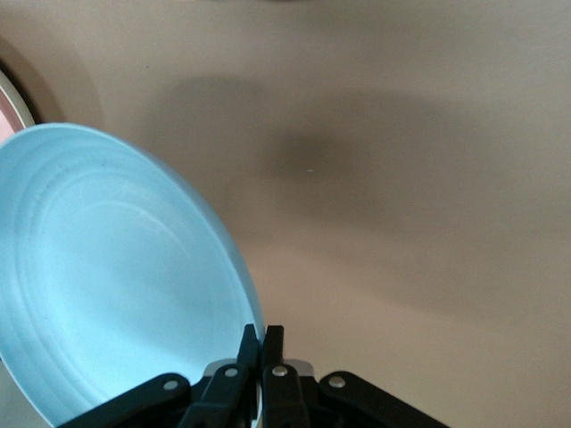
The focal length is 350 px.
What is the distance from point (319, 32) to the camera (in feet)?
0.818

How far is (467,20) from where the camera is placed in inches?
8.47

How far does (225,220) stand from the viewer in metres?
0.379

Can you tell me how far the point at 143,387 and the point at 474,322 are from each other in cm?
32.1

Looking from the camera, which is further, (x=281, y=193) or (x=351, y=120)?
(x=281, y=193)

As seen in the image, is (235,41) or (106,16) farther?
(106,16)

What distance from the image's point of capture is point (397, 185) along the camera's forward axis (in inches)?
11.37

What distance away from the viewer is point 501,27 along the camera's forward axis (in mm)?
211

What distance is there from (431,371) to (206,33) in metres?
0.409

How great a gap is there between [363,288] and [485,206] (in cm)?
14.3

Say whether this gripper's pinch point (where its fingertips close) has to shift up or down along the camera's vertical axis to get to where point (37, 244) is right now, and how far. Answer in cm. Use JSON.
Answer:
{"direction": "up", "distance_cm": 4.2}

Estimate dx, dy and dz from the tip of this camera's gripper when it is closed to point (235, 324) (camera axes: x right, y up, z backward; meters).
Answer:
(-0.016, 0.004, -0.012)

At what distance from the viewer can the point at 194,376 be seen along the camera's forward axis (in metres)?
0.196

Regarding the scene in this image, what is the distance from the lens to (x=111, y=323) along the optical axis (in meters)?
0.213

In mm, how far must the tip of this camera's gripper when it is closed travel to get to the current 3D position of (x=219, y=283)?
36

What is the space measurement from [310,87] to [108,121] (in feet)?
0.749

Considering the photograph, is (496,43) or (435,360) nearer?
(496,43)

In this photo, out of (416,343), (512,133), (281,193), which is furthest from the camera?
(416,343)

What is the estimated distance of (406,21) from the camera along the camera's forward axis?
227 millimetres

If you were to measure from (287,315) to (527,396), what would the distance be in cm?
26.6

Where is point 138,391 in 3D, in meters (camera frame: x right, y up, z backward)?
(-0.046, -0.054, -0.105)

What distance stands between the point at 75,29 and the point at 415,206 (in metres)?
0.351

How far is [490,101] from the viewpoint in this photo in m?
0.234

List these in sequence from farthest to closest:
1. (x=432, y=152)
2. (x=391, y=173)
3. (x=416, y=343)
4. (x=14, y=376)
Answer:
(x=416, y=343), (x=391, y=173), (x=432, y=152), (x=14, y=376)

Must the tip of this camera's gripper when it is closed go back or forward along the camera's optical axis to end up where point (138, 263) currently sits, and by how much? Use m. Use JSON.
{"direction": "forward", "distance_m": 0.028}

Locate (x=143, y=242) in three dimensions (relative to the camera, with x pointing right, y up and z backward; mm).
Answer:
(-78, -15, -185)

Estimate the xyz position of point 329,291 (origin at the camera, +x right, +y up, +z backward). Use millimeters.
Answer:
(46, -83, -377)
